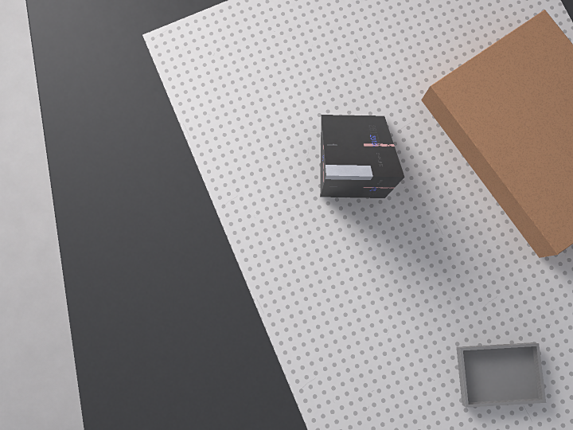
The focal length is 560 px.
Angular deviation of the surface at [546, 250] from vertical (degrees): 0
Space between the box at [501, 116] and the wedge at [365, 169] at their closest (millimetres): 40
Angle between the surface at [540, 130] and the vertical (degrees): 90
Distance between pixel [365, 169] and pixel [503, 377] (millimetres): 237
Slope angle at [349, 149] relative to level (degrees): 49
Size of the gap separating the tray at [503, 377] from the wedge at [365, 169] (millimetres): 154
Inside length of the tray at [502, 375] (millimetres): 67
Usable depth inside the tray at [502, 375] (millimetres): 10
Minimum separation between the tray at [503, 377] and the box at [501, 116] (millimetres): 80
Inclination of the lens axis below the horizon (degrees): 81
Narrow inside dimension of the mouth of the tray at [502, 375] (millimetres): 47
